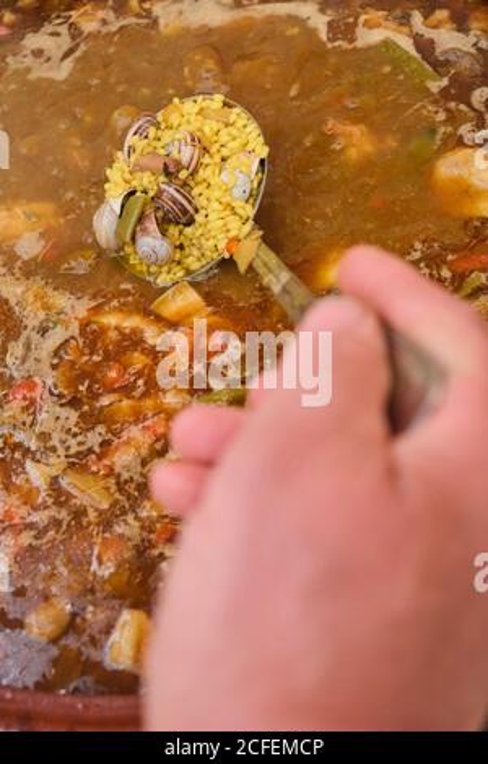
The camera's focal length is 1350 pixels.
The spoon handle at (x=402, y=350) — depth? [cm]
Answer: The depth is 48.3 cm.
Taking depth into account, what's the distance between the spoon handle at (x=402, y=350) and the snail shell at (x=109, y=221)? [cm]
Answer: I'd say 25.7 cm.
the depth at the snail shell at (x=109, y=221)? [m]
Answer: Somewhere near 0.695 m.
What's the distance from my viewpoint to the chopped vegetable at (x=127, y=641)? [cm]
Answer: Approximately 61.9 cm.
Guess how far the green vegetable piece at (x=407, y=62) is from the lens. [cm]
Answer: About 75.6 cm from the camera.
